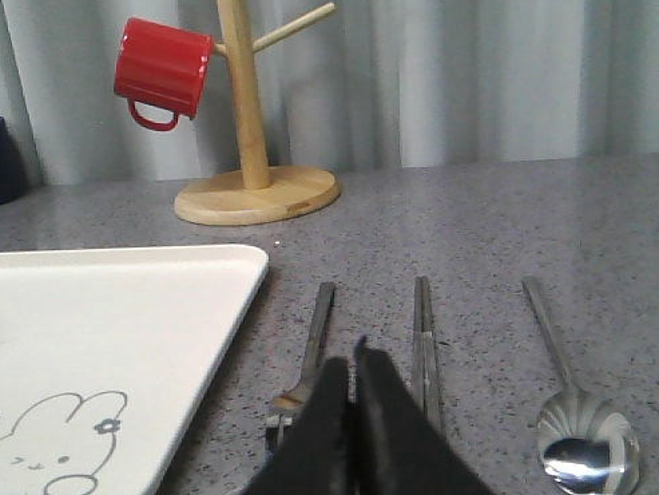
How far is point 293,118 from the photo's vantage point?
2.183 ft

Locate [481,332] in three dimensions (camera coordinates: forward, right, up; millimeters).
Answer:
(350, 81, -45)

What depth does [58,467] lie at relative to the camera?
277 millimetres

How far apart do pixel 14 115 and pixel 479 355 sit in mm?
578

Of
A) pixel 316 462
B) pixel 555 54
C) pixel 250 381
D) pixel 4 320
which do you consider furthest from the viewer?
pixel 555 54

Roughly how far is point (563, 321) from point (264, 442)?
17.4 cm

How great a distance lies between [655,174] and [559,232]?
0.17 meters

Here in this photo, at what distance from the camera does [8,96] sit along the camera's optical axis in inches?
27.16

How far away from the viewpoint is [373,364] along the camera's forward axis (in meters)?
0.11

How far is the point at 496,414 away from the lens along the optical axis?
0.29 meters

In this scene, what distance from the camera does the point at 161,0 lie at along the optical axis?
24.72 inches

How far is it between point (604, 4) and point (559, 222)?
24.9cm

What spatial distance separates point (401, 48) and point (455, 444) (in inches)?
17.69

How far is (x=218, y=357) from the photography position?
1.066 feet

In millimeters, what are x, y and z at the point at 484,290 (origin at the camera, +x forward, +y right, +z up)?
(395, 93, -26)

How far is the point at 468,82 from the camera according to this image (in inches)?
25.16

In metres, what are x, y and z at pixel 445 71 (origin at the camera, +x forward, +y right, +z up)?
(0.627, 0.112, 0.170)

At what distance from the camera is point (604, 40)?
24.06 inches

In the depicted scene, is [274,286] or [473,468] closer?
[473,468]

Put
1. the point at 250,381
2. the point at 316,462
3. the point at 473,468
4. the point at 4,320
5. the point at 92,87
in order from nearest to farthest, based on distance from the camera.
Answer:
the point at 316,462, the point at 473,468, the point at 250,381, the point at 4,320, the point at 92,87

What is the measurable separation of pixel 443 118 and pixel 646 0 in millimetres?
211

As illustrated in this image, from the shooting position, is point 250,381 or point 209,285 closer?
point 250,381

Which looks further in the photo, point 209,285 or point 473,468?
point 209,285
